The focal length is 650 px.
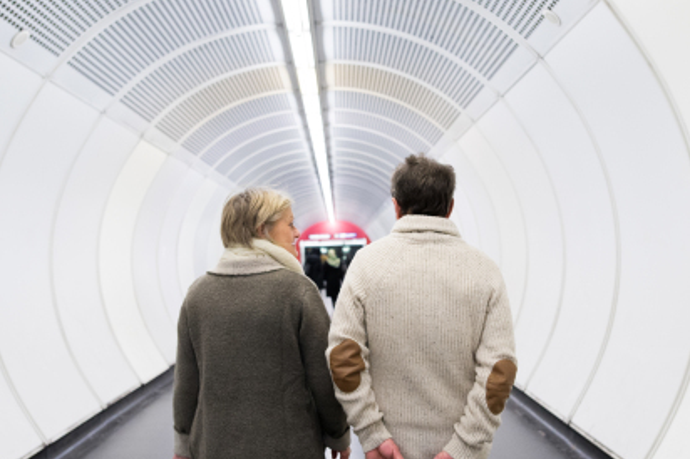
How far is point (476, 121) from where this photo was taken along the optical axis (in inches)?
343

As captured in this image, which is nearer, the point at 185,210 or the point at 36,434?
the point at 36,434

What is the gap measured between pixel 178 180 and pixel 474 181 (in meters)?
5.05

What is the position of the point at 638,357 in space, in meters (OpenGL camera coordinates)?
(2.37, -1.03, -5.13)

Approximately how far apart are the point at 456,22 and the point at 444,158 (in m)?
4.45

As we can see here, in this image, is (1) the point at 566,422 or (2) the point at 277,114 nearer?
(1) the point at 566,422

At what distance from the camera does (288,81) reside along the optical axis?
9708 millimetres

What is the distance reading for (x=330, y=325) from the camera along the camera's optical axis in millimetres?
2458

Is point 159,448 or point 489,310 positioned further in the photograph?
point 159,448

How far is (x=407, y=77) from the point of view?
359 inches

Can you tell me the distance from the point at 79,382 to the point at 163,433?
106cm

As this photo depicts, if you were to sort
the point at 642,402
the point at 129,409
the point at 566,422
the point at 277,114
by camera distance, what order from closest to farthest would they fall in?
the point at 642,402
the point at 566,422
the point at 129,409
the point at 277,114

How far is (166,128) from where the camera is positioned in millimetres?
9326

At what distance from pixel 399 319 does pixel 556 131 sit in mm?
4679

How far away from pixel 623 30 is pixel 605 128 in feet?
3.41

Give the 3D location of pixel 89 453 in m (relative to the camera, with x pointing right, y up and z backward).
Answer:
(-2.54, -2.23, -6.37)

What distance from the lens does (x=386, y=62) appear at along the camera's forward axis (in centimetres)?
888

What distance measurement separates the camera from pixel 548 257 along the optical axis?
781cm

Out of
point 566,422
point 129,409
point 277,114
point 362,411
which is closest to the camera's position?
point 362,411

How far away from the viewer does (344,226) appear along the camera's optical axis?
3719 centimetres

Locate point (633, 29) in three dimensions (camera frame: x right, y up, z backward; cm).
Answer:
(200, 138, -453)

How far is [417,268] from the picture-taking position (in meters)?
2.43

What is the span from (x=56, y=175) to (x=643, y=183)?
5627mm
